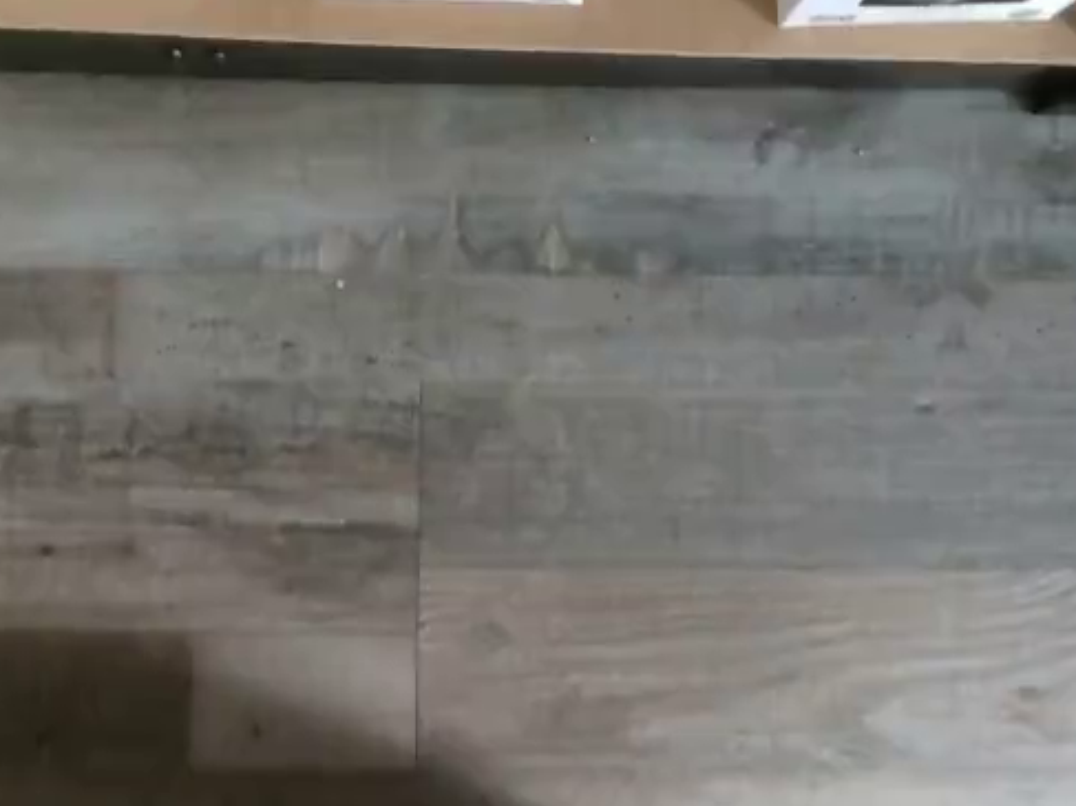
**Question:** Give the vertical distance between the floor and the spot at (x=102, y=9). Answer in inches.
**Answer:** It's 2.8 in up.

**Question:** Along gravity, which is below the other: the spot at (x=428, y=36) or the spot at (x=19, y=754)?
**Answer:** The spot at (x=19, y=754) is lower.

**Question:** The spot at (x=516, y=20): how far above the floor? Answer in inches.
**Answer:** Its height is 2.8 in.

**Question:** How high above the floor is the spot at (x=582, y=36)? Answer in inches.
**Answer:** It's 2.8 in up.

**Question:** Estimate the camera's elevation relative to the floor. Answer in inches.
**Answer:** The camera is at 25.6 in.

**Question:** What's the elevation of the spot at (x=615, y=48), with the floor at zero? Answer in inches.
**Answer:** Its height is 2.7 in.

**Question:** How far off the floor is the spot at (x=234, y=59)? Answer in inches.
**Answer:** It's 1.4 in up.

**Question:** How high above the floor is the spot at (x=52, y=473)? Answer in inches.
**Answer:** It's 0.0 in up.

